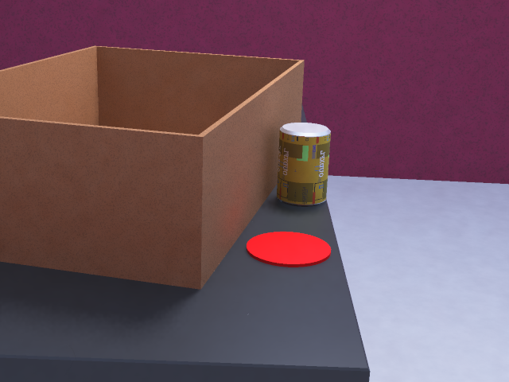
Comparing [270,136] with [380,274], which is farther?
[380,274]

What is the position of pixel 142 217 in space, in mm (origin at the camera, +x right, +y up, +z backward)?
(-120, -29, -794)

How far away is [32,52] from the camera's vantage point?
378.2 centimetres

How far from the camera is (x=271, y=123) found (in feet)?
3.553

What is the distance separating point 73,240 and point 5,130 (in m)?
0.141

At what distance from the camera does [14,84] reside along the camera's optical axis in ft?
3.685

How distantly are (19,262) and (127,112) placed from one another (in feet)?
1.988

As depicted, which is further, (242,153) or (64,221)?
(242,153)

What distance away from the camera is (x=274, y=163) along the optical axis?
1139mm

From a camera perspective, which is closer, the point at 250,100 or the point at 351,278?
the point at 250,100

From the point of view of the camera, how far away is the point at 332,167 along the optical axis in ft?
12.771

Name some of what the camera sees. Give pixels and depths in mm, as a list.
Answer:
- can (303, 164): 1051 mm

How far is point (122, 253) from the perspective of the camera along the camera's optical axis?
2.668 feet

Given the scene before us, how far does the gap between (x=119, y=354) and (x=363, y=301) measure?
6.282 ft

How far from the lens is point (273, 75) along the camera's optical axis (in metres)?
1.321

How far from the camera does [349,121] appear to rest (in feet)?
12.508

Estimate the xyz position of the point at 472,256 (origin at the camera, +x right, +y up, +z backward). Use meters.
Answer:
(0.857, -0.258, -2.915)

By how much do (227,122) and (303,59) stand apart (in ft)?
9.716
